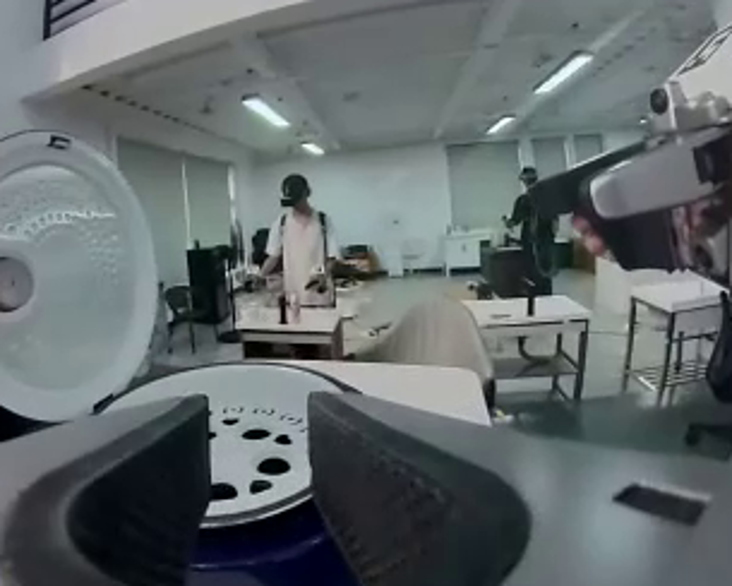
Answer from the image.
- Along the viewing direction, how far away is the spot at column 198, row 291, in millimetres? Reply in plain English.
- The distance between the lens and the spot at column 198, row 291 is 4293 mm.
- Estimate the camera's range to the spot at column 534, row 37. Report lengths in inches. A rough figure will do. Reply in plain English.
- The camera sees the spot at column 534, row 37 at a depth of 108 in.
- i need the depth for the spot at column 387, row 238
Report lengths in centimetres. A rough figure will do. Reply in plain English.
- The distance between the lens and the spot at column 387, row 238 is 514 cm.
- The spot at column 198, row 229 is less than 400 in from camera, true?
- yes
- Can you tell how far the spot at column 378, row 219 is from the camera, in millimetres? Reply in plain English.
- The estimated depth of the spot at column 378, row 219 from the camera is 5081 mm.
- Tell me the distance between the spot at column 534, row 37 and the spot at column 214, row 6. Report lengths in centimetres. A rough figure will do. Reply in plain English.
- The real-world distance between the spot at column 534, row 37 and the spot at column 214, row 6 is approximately 270 cm.
